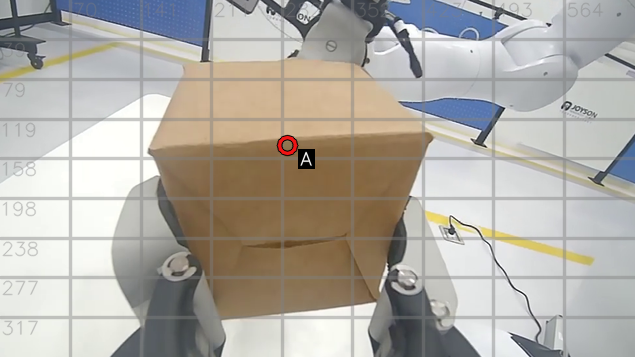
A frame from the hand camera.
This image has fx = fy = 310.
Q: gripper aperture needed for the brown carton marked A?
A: Around 77 millimeters
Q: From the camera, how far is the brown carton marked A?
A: Around 88 millimeters
